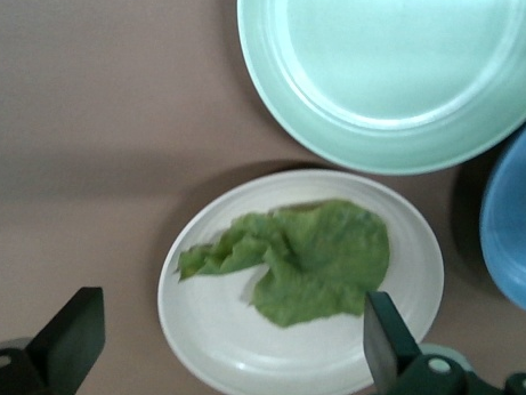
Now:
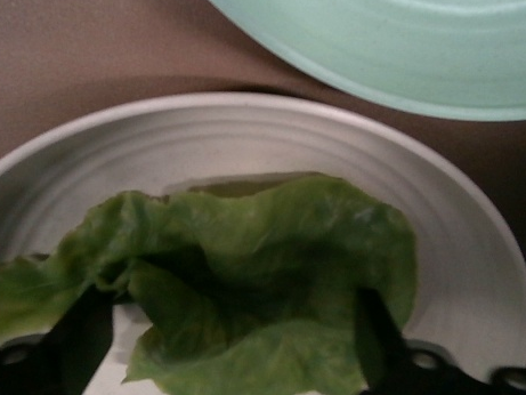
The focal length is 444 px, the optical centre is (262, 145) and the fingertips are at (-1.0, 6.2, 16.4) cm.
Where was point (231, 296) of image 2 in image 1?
[302, 260]
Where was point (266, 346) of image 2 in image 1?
[317, 286]
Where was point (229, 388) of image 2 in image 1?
[299, 310]
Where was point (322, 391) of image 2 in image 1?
[347, 311]
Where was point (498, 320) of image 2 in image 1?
[428, 266]
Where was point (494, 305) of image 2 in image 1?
[425, 258]
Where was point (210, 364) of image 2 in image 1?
[289, 297]
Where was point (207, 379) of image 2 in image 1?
[287, 305]
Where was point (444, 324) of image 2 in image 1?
[404, 271]
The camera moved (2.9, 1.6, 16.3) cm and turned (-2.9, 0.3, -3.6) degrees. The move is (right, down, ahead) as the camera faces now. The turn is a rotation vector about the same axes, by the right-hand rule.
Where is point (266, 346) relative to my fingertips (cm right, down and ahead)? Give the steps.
Match in image 1: (317, 286)
Lens distortion: small
Without the rotation = (317, 286) rotated by (2.9, -0.3, 3.6) degrees = (306, 265)
Shift in y = 265 - 346 = -81 px
Pixels from centre = 265 - 145 = 120 px
Depth = (focal length * move down - pixels from centre * move ahead) / shift = (444 * 1.6 - 120 * 16.3) / (-81) = (710.4 - 1956) / (-81) = -1245.6 / (-81) = 15.4 cm
Right of the camera = (x - centre x) * depth / focal length = (266 - 262) * 15.4 / 444 = 0.1 cm
Down from the camera = (y - centre y) * depth / focal length = (346 - 145) * 15.4 / 444 = 7.0 cm
Offset = (right, down, depth) - fingertips = (0.1, 7.0, 15.4) - (-1.0, 6.2, 16.4) = (1.1, 0.8, -1.0) cm
If I closed now, would that point be between the fingertips? yes
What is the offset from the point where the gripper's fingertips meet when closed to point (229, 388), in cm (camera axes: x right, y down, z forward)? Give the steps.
Match in image 1: (299, 310)
Lens distortion: small
Without the rotation = (299, 310) rotated by (2.9, -0.3, 3.6) degrees = (286, 287)
Shift in y = 287 - 388 = -101 px
Pixels from centre = 287 - 145 = 142 px
Depth = (focal length * move down - pixels from centre * move ahead) / shift = (444 * 1.6 - 142 * 16.3) / (-101) = (710.4 - 2314.6) / (-101) = -1604.2 / (-101) = 15.9 cm
Right of the camera = (x - centre x) * depth / focal length = (229 - 262) * 15.9 / 444 = -1.2 cm
Down from the camera = (y - centre y) * depth / focal length = (388 - 145) * 15.9 / 444 = 8.7 cm
Offset = (right, down, depth) - fingertips = (-1.2, 8.7, 15.9) - (-1.0, 6.2, 16.4) = (-0.2, 2.5, -0.5) cm
If I closed now, would that point be between the fingertips? no
